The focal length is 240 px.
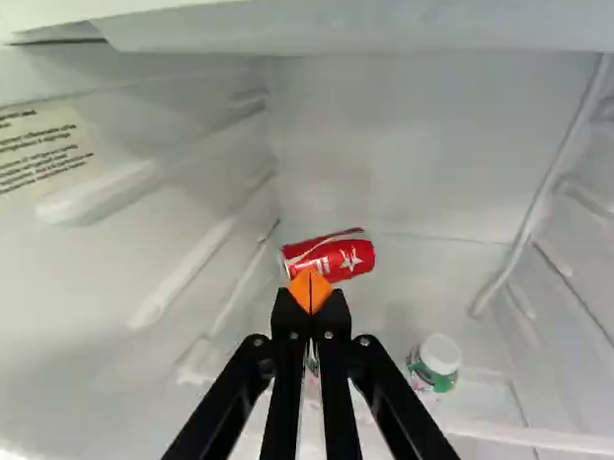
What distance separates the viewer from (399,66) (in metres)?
0.276

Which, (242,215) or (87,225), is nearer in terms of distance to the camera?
(87,225)

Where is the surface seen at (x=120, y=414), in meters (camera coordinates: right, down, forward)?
(-0.125, 0.124, 0.152)

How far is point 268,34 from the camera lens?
0.084 meters

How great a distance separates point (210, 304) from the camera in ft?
0.784

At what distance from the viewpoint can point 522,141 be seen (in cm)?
27.8

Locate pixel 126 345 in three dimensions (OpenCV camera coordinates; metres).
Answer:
(-0.120, 0.077, 0.154)

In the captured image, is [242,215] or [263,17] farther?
[242,215]

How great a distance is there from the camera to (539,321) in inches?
11.39

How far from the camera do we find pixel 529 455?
0.837 feet

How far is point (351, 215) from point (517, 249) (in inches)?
9.84

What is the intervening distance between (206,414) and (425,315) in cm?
42.5

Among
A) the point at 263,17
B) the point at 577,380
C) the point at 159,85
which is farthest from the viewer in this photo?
the point at 577,380

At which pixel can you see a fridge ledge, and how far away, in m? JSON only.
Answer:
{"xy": [383, 25], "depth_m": 0.074}

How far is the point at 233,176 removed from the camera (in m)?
0.261

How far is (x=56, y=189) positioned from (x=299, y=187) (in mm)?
291

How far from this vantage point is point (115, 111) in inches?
5.38

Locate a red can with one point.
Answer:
[330, 253]

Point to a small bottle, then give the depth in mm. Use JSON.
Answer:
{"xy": [440, 360], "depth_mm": 236}

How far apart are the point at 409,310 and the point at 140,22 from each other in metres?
0.474
